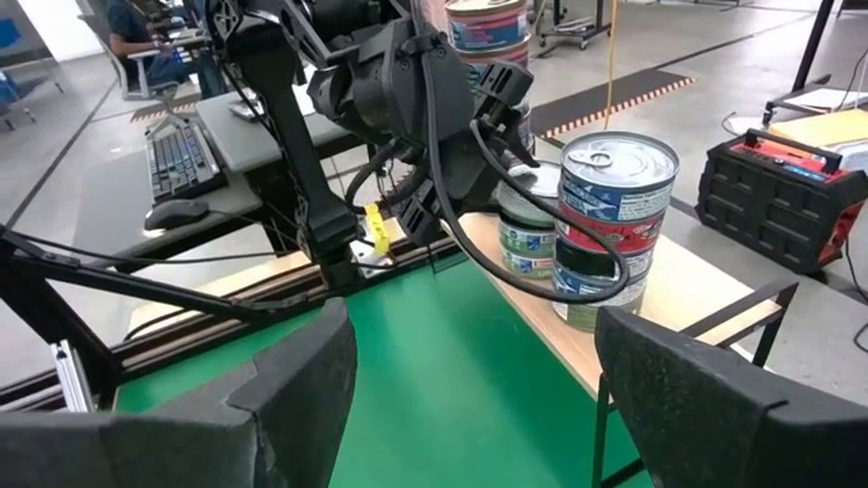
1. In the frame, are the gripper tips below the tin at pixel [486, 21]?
Yes.
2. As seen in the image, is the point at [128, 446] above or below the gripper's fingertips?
The point at [128, 446] appears below the gripper's fingertips in the image.
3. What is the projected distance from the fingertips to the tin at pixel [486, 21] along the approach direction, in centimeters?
It's 39.1 cm.
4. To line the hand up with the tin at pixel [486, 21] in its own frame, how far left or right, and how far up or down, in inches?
It's 1.3 in right and 4.5 in up in the gripper's frame.
